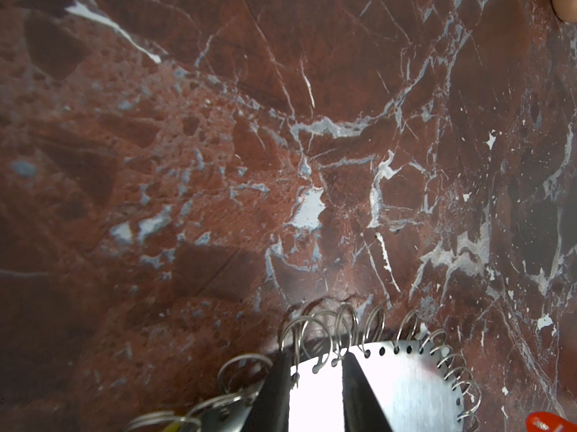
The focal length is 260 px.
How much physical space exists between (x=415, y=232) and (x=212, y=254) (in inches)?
4.40

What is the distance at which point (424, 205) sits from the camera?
15.0cm

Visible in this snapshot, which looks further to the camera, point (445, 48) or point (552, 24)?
point (552, 24)

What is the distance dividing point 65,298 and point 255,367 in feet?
0.228

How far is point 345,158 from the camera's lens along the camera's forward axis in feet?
0.425

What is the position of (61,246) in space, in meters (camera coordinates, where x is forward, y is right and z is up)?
(0.090, -0.070, -0.009)

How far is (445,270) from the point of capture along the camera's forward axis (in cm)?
15.6

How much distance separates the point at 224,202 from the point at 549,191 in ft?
0.913

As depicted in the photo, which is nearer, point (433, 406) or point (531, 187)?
point (433, 406)

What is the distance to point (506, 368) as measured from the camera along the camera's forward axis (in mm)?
179

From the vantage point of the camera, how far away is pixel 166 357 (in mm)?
99

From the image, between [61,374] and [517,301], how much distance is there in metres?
0.269

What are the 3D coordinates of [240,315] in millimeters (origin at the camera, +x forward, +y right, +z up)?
(109, -19, -38)

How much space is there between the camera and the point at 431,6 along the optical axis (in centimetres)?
15.6

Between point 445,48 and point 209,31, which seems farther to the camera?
point 445,48

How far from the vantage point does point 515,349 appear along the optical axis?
0.184m

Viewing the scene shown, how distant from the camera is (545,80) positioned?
211 millimetres
